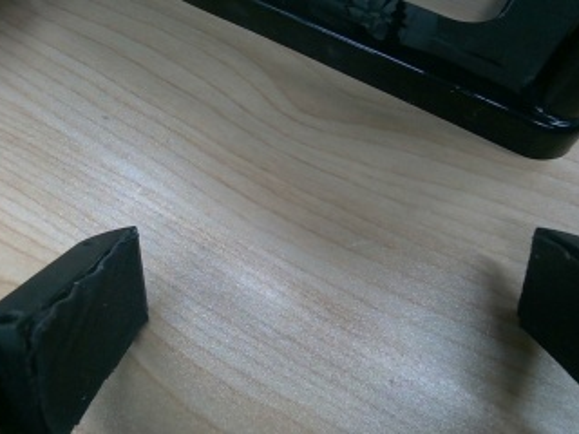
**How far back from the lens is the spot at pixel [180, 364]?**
about 9.2 centimeters

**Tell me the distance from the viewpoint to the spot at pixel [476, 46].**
about 11.4 centimeters

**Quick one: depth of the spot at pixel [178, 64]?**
about 13.6 centimeters

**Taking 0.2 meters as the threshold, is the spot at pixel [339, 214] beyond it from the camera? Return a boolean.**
false

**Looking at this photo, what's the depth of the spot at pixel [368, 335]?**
about 9.3 centimeters

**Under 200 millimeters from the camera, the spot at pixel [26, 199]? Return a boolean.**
true

